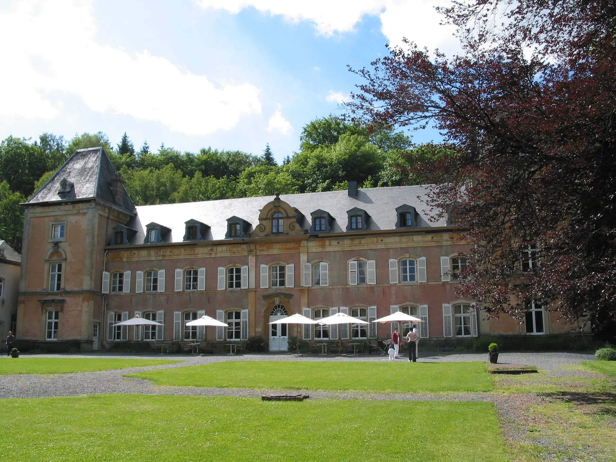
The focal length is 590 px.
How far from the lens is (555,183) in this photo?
10625mm

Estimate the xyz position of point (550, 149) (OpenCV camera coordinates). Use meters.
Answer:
(4.36, -1.47, 10.53)

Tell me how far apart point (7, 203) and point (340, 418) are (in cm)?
4871

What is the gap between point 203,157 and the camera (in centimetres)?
7025

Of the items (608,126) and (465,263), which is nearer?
(608,126)

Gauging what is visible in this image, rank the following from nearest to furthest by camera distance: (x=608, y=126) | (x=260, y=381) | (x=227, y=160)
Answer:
(x=608, y=126), (x=260, y=381), (x=227, y=160)

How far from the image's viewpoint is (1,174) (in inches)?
2285

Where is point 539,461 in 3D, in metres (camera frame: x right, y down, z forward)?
(2.69, 2.68, 6.81)

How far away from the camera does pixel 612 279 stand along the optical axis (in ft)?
29.5

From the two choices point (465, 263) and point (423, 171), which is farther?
point (465, 263)

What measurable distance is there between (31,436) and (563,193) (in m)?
9.40

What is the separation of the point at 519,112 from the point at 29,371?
1627 centimetres

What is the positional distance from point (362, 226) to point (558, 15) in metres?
22.6

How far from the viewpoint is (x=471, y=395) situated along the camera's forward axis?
11930 mm

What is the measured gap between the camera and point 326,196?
1444 inches

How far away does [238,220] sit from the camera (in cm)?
3478

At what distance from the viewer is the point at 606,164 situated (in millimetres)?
10070

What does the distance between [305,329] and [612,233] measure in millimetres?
24414

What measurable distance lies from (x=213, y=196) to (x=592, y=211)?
48553 mm

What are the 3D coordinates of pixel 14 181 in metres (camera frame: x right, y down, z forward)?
(-28.97, -4.85, 57.75)

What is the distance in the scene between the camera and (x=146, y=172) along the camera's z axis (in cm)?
5756

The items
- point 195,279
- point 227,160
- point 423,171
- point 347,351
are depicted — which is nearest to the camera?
point 423,171

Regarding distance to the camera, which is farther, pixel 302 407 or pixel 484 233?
pixel 484 233
